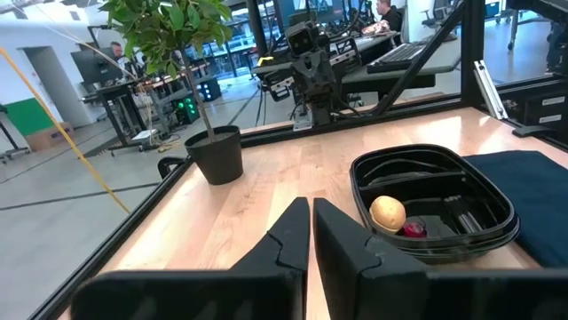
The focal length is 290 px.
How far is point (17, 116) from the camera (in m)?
5.28
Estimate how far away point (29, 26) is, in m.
4.94
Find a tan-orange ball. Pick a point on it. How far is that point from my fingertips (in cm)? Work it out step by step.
Where the fingertips would meet: pixel (313, 212), depth ≈ 11.0 cm
Tan-orange ball: pixel (387, 210), depth ≈ 35.1 cm
Ahead = object depth - fingertip depth = 35.1 - 11.0 = 24.1 cm
Right of the fingertips ≈ 11.4 cm
Down from the fingertips ≈ 3.9 cm
Straight-line distance = √(ahead² + right² + down²) = √(24.1² + 11.4² + 3.9²) = 26.9 cm
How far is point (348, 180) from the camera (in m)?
0.51
